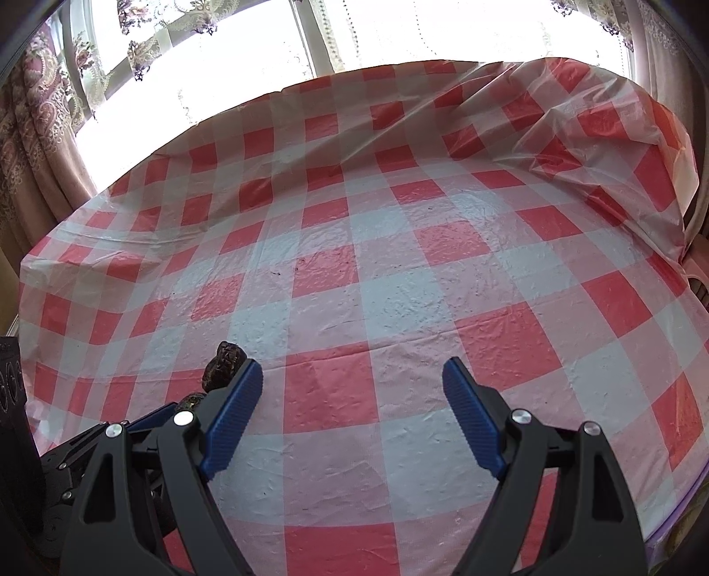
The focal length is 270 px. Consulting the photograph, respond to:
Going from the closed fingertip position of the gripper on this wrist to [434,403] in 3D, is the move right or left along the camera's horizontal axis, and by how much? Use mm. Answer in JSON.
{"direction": "right", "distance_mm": 43}

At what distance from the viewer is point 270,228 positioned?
0.324 m

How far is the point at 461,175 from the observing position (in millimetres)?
318

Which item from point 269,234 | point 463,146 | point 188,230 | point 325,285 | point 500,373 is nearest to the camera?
point 500,373

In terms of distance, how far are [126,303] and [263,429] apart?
32.9 cm

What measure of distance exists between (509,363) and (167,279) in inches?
15.37

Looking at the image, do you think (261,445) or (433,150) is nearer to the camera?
(261,445)

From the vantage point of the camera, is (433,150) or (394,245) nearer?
(394,245)

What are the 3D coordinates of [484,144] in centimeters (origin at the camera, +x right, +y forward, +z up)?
(19.4, 32.9, 21.8)

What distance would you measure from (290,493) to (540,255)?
0.245 meters

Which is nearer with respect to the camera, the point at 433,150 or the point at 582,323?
the point at 582,323

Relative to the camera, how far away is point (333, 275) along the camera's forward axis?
0.749 ft

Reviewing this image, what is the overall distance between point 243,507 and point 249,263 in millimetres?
231

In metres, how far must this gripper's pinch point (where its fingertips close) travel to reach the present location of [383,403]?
0.032

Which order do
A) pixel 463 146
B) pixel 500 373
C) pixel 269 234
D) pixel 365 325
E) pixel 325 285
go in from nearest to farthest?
pixel 500 373 < pixel 365 325 < pixel 325 285 < pixel 269 234 < pixel 463 146

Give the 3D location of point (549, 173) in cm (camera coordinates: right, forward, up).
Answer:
(25.1, 26.0, 15.2)

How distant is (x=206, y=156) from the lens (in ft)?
1.333

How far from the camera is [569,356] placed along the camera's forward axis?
0.125 meters

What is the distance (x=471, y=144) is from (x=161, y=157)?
1.850 ft

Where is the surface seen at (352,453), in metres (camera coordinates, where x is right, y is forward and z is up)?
(0.000, 0.125, -0.084)

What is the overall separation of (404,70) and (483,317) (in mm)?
447

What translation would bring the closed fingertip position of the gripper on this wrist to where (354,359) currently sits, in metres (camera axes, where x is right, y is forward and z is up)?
(0.000, 0.037, -0.006)

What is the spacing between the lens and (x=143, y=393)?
0.180 metres

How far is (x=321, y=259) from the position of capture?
24.8 centimetres

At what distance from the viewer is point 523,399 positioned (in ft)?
0.393

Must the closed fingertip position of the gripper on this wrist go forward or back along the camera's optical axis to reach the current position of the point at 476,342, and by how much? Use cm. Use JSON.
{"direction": "forward", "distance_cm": 2.4}

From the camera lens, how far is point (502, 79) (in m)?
0.261
